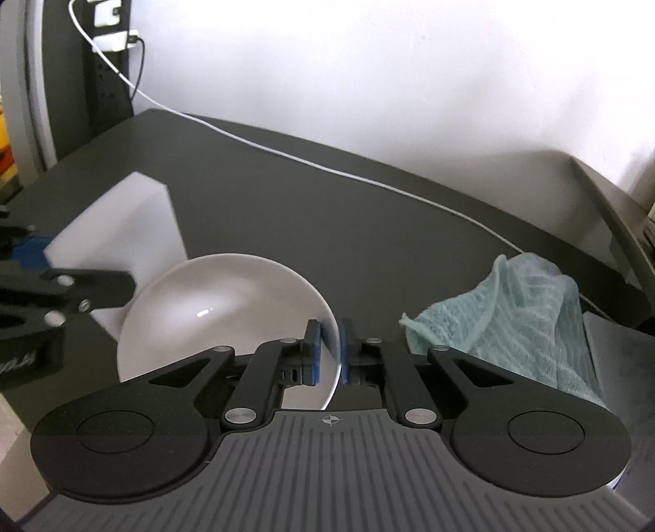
**Question:** Judging from the image, how far is the sponge @ (118, 241) from the light green cloth @ (520, 323)? A rough figure will do. Write numbers in words.
**Answer:** Twelve inches

**Question:** Depth order question: does the sponge @ (118, 241) come after the point at (565, 241) going away from the camera?
**Answer:** No

**Question:** For this photo, is the light green cloth @ (520, 323) or the point at (265, 410) closer to the camera?
**Answer:** The point at (265, 410)

**Question:** What's the camera depth reading for the point at (274, 449)? A rough figure will do. Write numbers in words.
**Answer:** Two inches

**Question:** Need the closer of the point at (179, 388) and the point at (266, 157) to the camera.
**Answer:** The point at (179, 388)

**Question:** I need to know if the point at (394, 325) is closer than 3.8 inches to the camera.
**Answer:** No

**Question:** I'd like the distance from the camera to the point at (540, 109). A rough figure will do. Write numbers in words.
**Answer:** Eleven inches

**Question:** Please give distance of the point at (179, 388) from the point at (540, 109). A rough figure will do. Write numbers in words.
**Answer:** Eighteen inches

